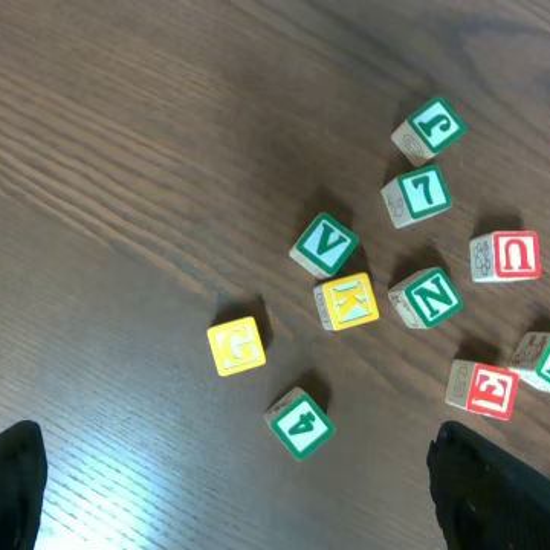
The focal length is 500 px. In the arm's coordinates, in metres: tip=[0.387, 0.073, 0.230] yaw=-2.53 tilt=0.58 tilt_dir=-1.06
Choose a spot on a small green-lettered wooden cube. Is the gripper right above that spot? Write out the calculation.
Small green-lettered wooden cube: pixel (297, 419)
Spot straight below the gripper: (210, 368)
Offset right in the picture: about 0.052 m
Offset up in the picture: about -0.028 m
Picture right, in the arm's axes = (cos(yaw), sin(yaw)) = (cos(-2.53), sin(-2.53)) = (-0.819, -0.574)
Picture up, in the arm's axes = (-sin(yaw), cos(yaw)) = (0.574, -0.819)
Move = offset right * picture right + offset up * picture up = 0.052 * (-0.819, -0.574) + (-0.028) * (0.574, -0.819) = (-0.059, -0.007) m
New position = tip + move = (0.387, 0.073) + (-0.059, -0.007) = (0.328, 0.066) m
Distance to move = sqrt((-0.059)^2 + (-0.007)^2) = 0.059 m
Lined up (within 0.02 m)? 0.059 >= 0.02, so no
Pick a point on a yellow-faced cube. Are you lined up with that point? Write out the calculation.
Yellow-faced cube: pixel (236, 346)
Spot straight below the gripper: (210, 368)
Offset right in the picture: about 0.015 m
Offset up in the picture: about 0.015 m
Picture right, in the arm's axes = (cos(yaw), sin(yaw)) = (cos(-2.53), sin(-2.53)) = (-0.819, -0.574)
Picture up, in the arm's axes = (-sin(yaw), cos(yaw)) = (0.574, -0.819)
Move = offset right * picture right + offset up * picture up = 0.015 * (-0.819, -0.574) + 0.015 * (0.574, -0.819) = (-0.004, -0.021) m
New position = tip + move = (0.387, 0.073) + (-0.004, -0.021) = (0.383, 0.052) m
Distance to move = sqrt((-0.004)^2 + (-0.021)^2) = 0.021 m
Lined up (within 0.02 m)? 0.021 >= 0.02, so no
